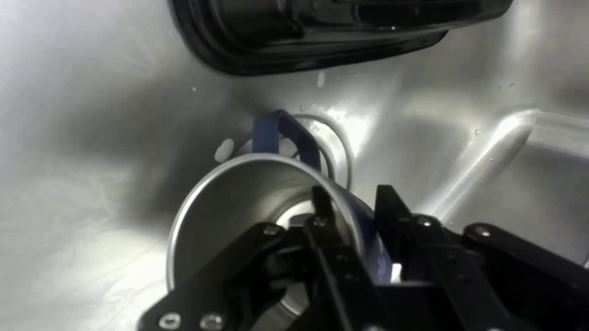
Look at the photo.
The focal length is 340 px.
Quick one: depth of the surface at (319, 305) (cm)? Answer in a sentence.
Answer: The z-distance from the camera to the surface at (319, 305) is 8.9cm.
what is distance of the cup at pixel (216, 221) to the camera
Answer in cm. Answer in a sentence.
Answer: The distance from the camera to the cup at pixel (216, 221) comes out to 18.5cm.
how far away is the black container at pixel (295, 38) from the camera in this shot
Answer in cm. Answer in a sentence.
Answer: The distance between the lens and the black container at pixel (295, 38) is 14.1cm.
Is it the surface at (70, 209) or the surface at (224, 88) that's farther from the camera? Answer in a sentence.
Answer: Between the surface at (70, 209) and the surface at (224, 88), the one lying at greater depth is the surface at (224, 88).
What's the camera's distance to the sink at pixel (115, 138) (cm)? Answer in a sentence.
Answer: Relative to the camera, the sink at pixel (115, 138) sits at a depth of 14.2cm.
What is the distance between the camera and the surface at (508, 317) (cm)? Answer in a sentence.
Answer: The surface at (508, 317) lies at roughly 7.4cm from the camera.
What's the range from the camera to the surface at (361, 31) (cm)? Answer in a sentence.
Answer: From the look of it, the surface at (361, 31) is 14.6cm from the camera.
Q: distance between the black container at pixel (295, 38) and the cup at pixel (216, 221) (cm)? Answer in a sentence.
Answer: The black container at pixel (295, 38) and the cup at pixel (216, 221) are 10.3cm apart.
